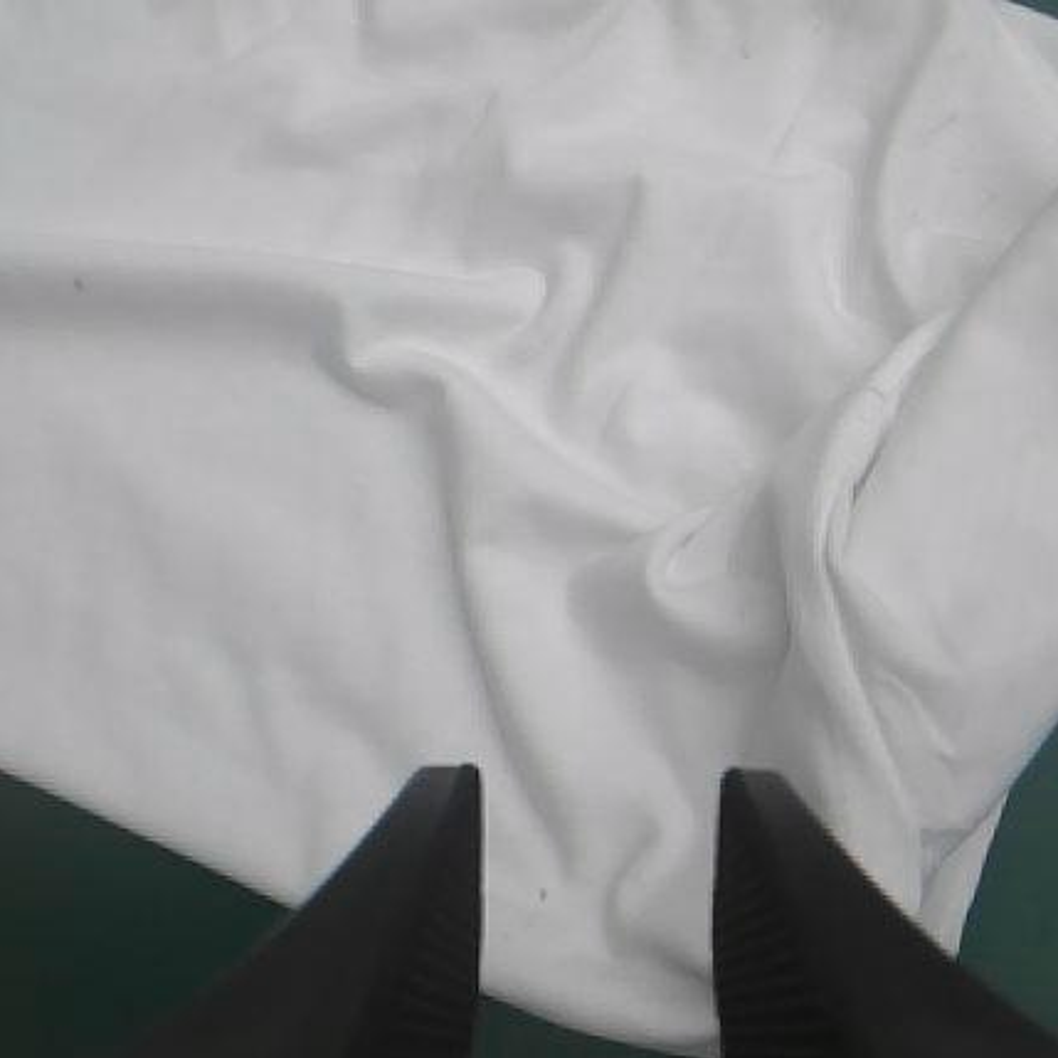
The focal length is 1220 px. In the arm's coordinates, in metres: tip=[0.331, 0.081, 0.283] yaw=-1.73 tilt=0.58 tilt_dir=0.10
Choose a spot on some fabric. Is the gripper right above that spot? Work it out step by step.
Fabric: at (605, 400)
Where the gripper would land: (712, 808)
Error right in the picture ≈ -0.029 m
Error up in the picture ≈ 0.109 m
Picture right, in the arm's axes = (cos(yaw), sin(yaw)) = (cos(-1.73), sin(-1.73)) = (-0.159, -0.987)
Picture up, in the arm's axes = (-sin(yaw), cos(yaw)) = (0.987, -0.159)
Move = error right × picture right + error up × picture up = -0.029 × (-0.159, -0.987) + 0.109 × (0.987, -0.159) = (0.112, 0.011) m
Goal = tip + move = (0.331, 0.081) + (0.112, 0.011) = (0.443, 0.092) m
Distance to move = √(0.112² + 0.011²) = 0.113 m
Lined up (within 0.02 m)? 0.113 ≥ 0.02, so no
